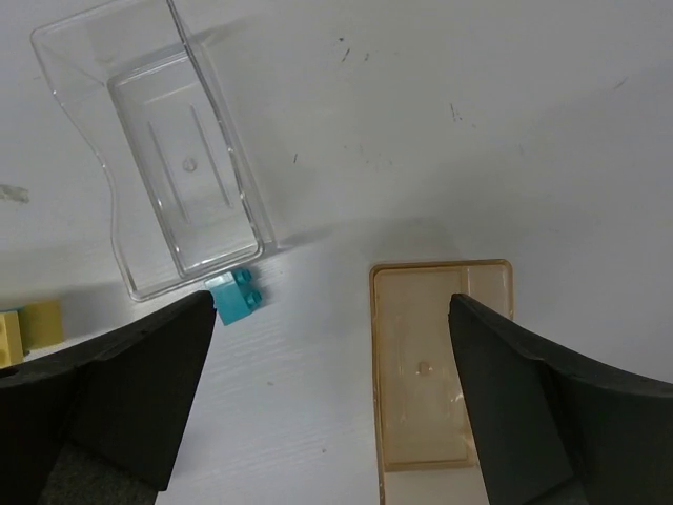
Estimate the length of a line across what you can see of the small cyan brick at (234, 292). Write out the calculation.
Actual size ≈ 3.1 cm
Opposite edges: (225, 272), (245, 317)
Apparent size = √((245 − 225)² + (317 − 272)²) = 49 px
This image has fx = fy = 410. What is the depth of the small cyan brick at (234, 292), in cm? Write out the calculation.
Depth = focal length × actual size ÷ apparent size = 410 × 3.1 ÷ 49 = 25.9 cm
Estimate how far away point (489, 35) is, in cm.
28.9
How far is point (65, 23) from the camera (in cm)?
28.4
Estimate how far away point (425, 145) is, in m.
0.291
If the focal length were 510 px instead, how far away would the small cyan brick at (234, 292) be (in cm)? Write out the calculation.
Depth = focal length × actual size ÷ apparent size = 510 × 3.1 ÷ 49 = 32.3 cm
